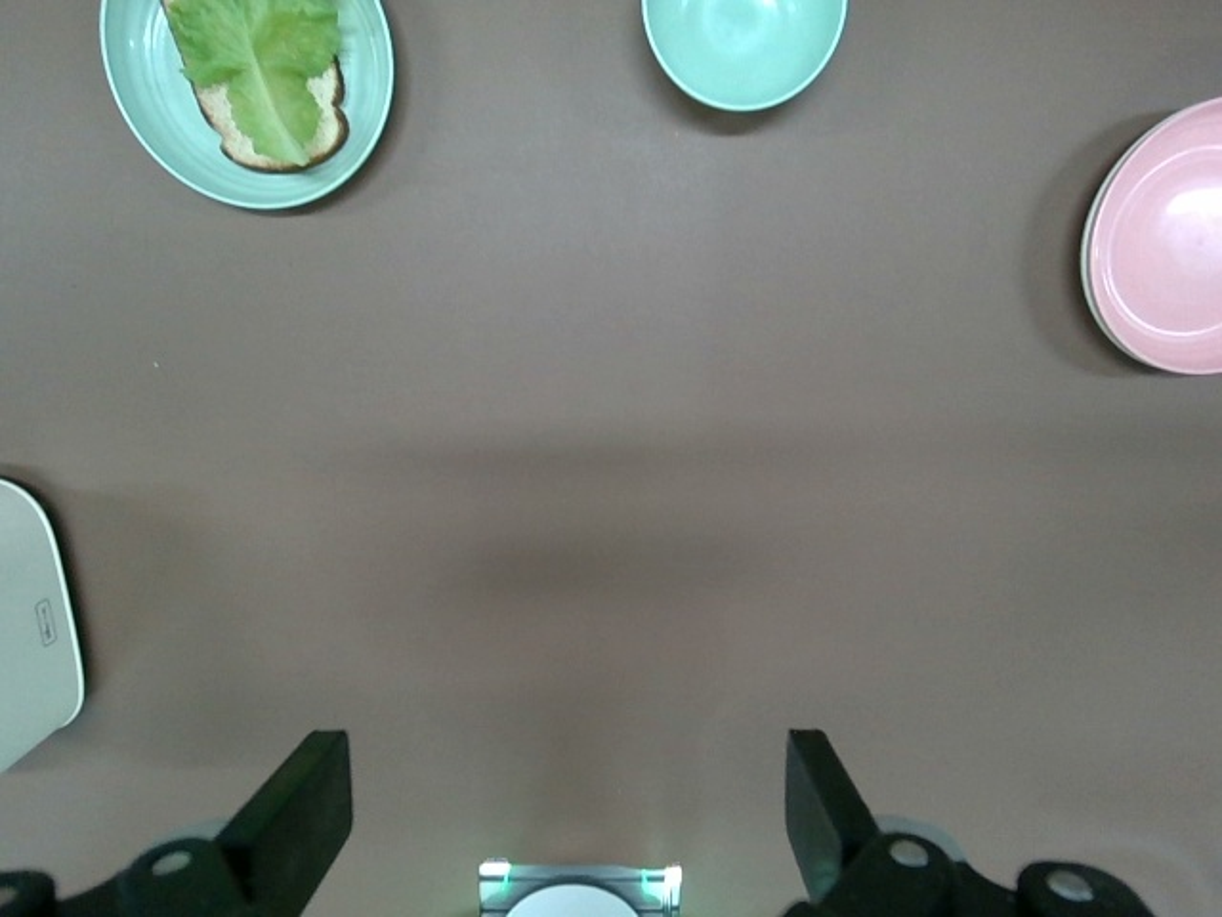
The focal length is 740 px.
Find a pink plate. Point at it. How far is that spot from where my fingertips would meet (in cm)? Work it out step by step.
Where the fingertips would meet: pixel (570, 746), depth ≈ 16.4 cm
Pink plate: pixel (1165, 239), depth ≈ 55.9 cm
Forward = object depth − fingertip depth = 55.9 − 16.4 = 39.5 cm
Right of the fingertips ≈ 42.9 cm
Down from the fingertips ≈ -23.5 cm
Straight-line distance = √(forward² + right² + down²) = √(39.5² + 42.9² + (-23.5)²) = 62.9 cm
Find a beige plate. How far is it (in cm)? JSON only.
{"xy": [29, 631], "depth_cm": 57.7}
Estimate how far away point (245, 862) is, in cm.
11.3
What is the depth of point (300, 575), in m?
0.63
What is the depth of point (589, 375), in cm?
59.1
